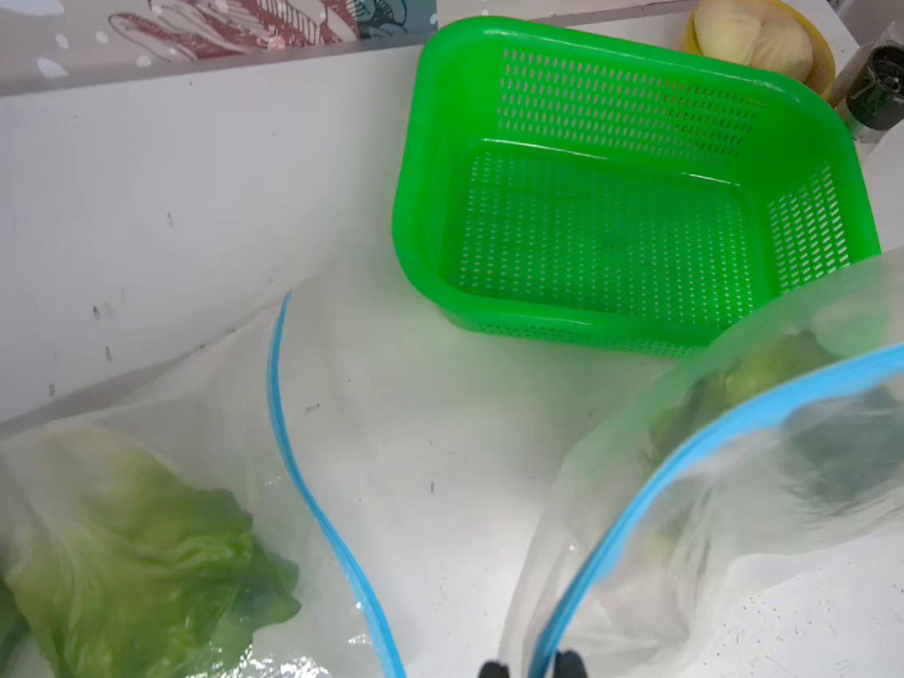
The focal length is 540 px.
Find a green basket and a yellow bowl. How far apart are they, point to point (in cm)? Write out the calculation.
Green basket: pixel (631, 186), depth ≈ 53.4 cm
Yellow bowl: pixel (823, 73), depth ≈ 56.0 cm
Gap in the image plane ≈ 23.7 cm
Depth gap = 56.0 − 53.4 = 2.6 cm
Straight-line distance = √(gap in the image plane² + depth gap²) = √(23.7² + 2.6²) = 23.8 cm
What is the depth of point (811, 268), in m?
0.472
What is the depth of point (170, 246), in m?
0.433
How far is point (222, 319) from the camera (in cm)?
41.8
